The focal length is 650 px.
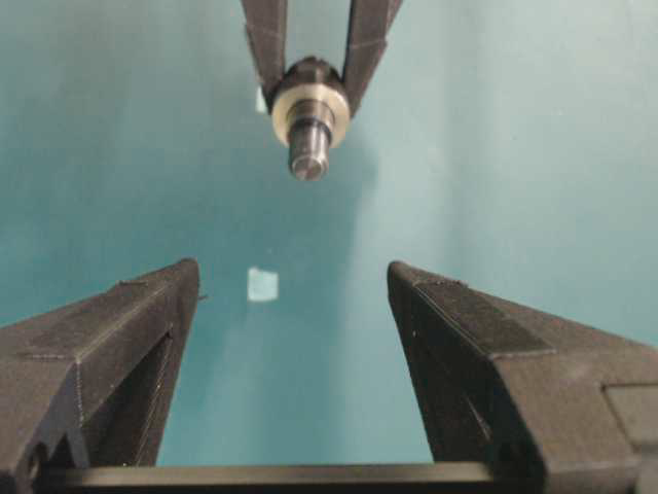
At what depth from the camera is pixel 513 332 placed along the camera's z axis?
0.306 ft

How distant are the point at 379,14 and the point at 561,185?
13.9 cm

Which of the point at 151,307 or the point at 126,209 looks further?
the point at 126,209

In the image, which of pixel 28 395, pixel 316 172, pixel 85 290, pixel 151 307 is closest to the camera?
pixel 28 395

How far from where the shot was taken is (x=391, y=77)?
0.953 feet

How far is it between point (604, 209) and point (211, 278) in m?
0.17

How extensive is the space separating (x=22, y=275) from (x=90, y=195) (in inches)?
1.58

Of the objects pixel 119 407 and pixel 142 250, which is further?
pixel 142 250

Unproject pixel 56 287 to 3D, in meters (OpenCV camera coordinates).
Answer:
(-0.099, 0.017, 0.249)

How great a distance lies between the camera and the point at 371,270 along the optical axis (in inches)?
10.41

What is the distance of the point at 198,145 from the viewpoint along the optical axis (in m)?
0.27

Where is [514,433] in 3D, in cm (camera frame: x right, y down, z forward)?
(2.3, 2.2, 7.6)

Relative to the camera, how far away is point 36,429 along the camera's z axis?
72mm

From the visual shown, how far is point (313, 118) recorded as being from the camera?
0.582 ft

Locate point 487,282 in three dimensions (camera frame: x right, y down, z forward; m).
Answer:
(0.070, 0.016, 0.266)

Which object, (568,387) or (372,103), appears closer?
(568,387)

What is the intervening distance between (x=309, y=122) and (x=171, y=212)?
0.339ft

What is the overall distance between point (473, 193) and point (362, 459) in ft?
0.39

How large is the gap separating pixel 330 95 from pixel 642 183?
17.2 cm

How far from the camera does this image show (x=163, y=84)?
27.7 cm

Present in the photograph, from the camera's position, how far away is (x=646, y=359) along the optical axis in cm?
8.3

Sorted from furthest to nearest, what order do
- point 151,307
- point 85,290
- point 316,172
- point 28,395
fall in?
1. point 85,290
2. point 316,172
3. point 151,307
4. point 28,395

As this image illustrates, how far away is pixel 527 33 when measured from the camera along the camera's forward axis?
30.2cm
